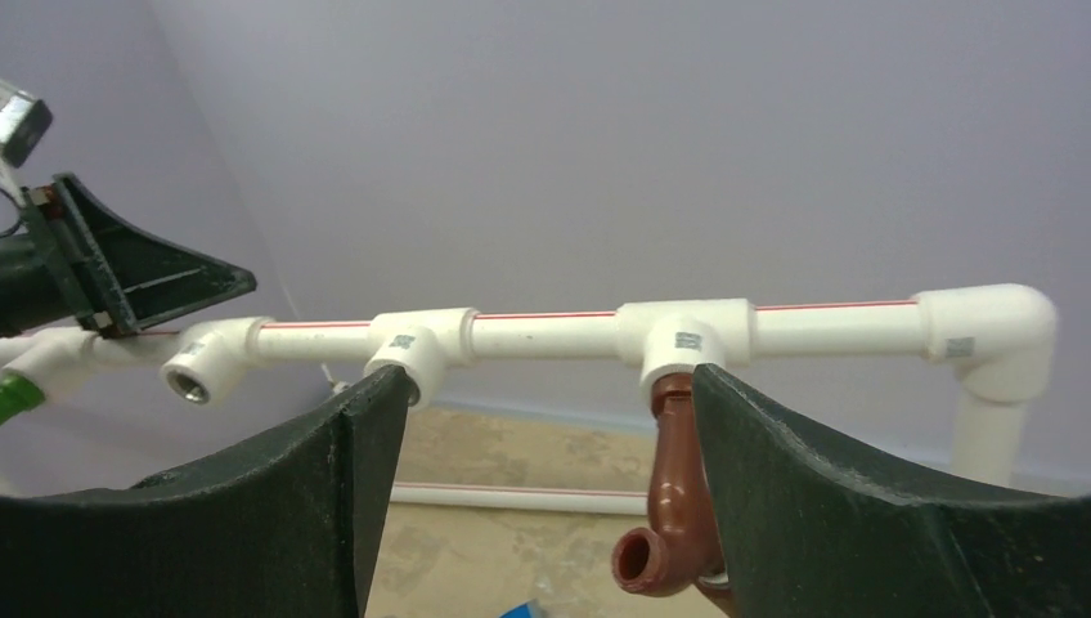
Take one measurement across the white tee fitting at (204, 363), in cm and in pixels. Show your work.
Real size ~ 6.2 cm
Endpoints: (175, 392), (251, 318)
Size in the image = sqrt((251 - 175)**2 + (392 - 318)**2) = 106 px
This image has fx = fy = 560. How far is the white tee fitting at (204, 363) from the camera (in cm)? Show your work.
Distance = focal length * real size / size in the image = 560 * 6.2 / 106 = 32.8 cm
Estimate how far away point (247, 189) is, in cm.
84.6
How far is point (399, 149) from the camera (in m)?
0.702
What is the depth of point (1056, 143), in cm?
45.4
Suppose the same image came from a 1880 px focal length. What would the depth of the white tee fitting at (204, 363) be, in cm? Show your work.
Distance = focal length * real size / size in the image = 1880 * 6.2 / 106 = 110.0 cm
